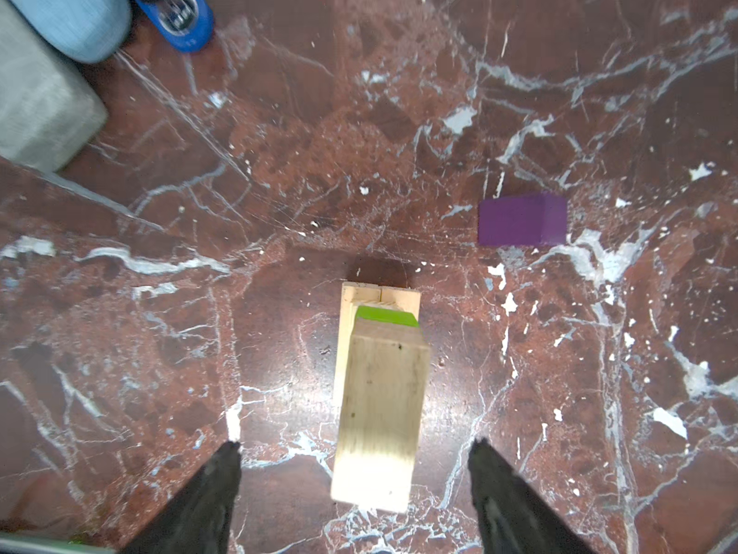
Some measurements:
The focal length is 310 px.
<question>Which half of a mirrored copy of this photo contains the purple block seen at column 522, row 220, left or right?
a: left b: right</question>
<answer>a</answer>
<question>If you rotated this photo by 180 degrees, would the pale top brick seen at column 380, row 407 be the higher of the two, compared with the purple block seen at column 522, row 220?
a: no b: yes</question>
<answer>b</answer>
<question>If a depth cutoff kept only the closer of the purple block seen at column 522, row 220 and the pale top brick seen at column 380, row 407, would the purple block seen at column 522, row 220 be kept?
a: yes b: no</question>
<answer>b</answer>
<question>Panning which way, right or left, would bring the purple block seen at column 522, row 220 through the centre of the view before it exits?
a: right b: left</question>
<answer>a</answer>
